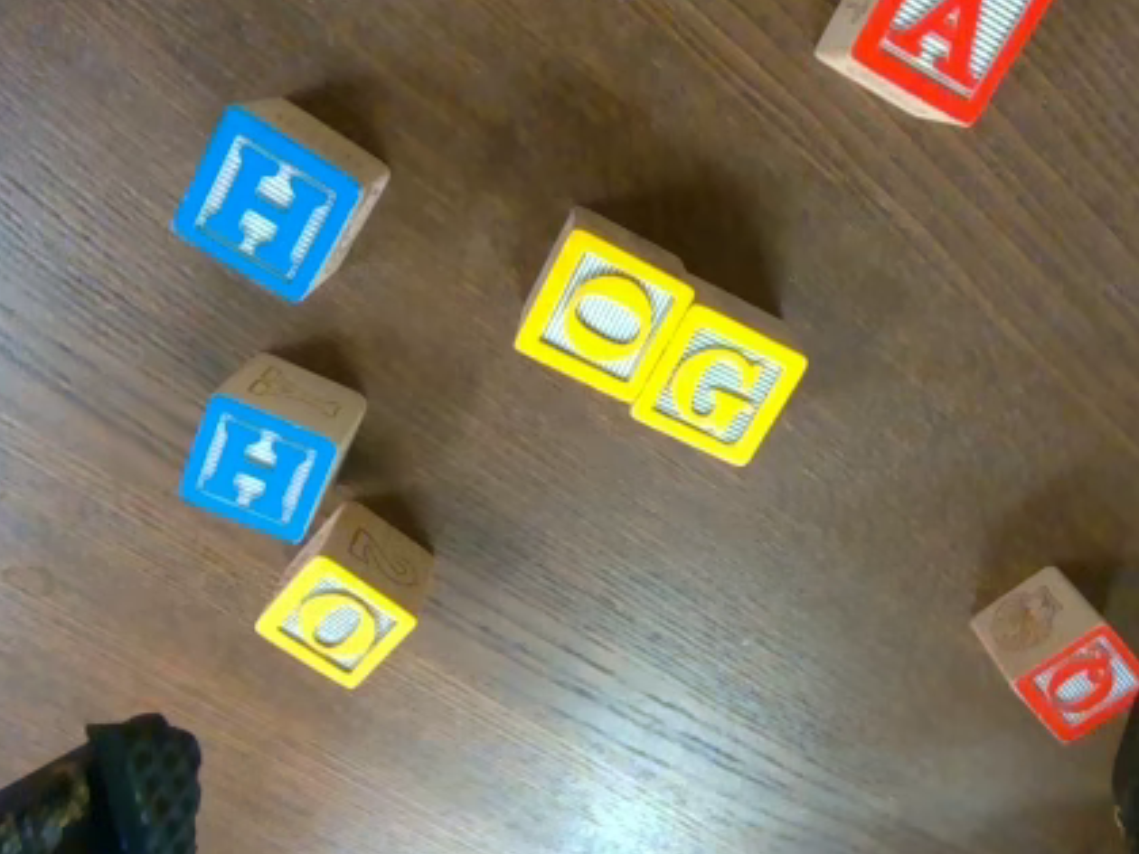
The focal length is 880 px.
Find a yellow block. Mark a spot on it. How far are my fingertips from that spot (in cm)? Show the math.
Where the fingertips would meet: at (620, 761), depth ≈ 9.5 cm
Yellow block: at (722, 380), depth ≈ 20.0 cm
Ahead = object depth − fingertip depth = 20.0 − 9.5 = 10.5 cm
Right of the fingertips ≈ 2.2 cm
Down from the fingertips ≈ -4.9 cm
Straight-line distance = √(ahead² + right² + down²) = √(10.5² + 2.2² + (-4.9)²) = 11.8 cm
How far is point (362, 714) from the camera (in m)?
0.27
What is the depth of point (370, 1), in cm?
19.4
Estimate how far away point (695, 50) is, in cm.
20.0
